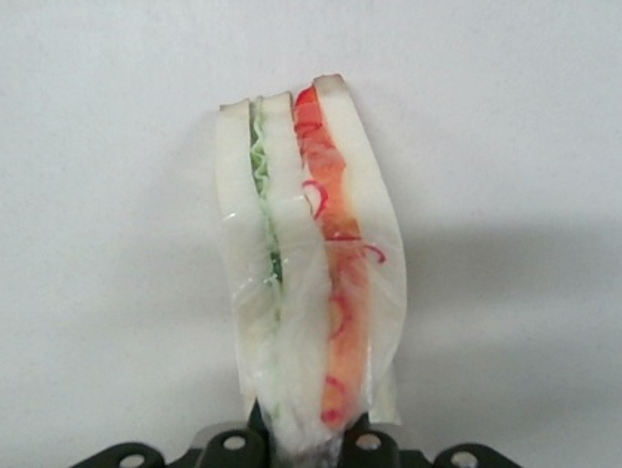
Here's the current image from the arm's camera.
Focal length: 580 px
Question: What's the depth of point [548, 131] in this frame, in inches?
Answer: 8.8

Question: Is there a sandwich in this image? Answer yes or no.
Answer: Yes.

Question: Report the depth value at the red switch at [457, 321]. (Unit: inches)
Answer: Red switch not found.

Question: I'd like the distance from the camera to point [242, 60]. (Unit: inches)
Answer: 8.5

